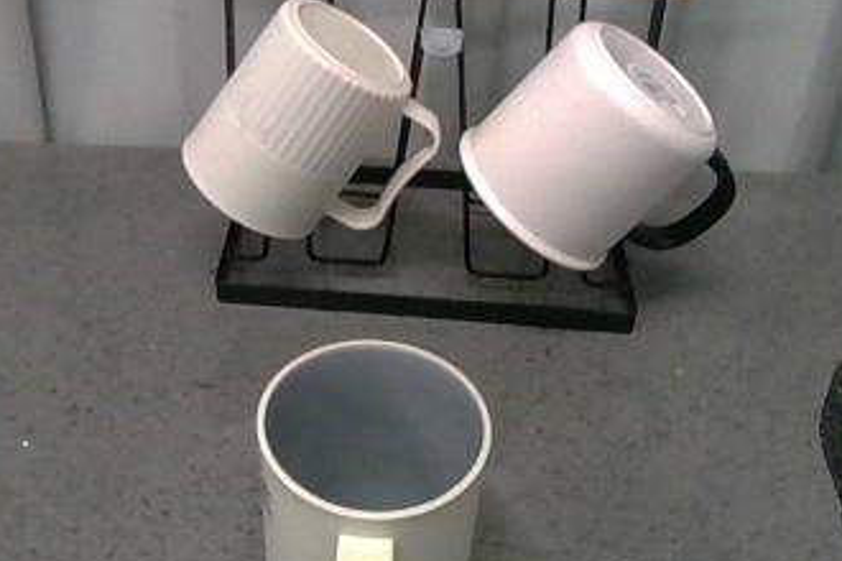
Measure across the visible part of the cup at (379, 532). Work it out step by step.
Physical span ≈ 7.2 cm
Endpoints: (267, 541), (473, 526)
Span in pixels = √((473 - 267)² + (541 - 526)²) = 207 px
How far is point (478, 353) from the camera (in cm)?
52.5
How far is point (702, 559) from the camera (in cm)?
41.6
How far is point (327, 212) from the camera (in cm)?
52.8
